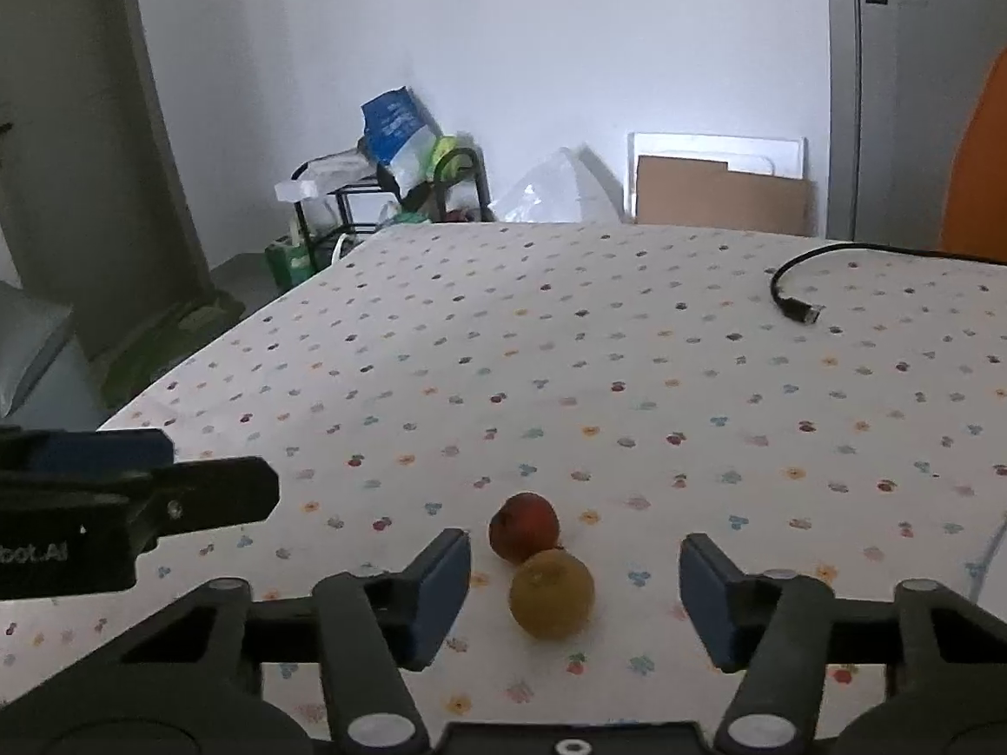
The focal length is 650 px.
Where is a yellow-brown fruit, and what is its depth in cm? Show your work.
Pixel: (552, 589)
Endpoints: (522, 565), (583, 626)
Apparent size = √((583 − 522)² + (626 − 565)²) = 86 px
Real size ≈ 2.7 cm
Depth = focal length × real size ÷ apparent size = 650 × 2.7 ÷ 86 = 20.4 cm
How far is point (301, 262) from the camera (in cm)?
204.2
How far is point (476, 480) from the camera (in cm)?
26.4
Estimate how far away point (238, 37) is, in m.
1.87
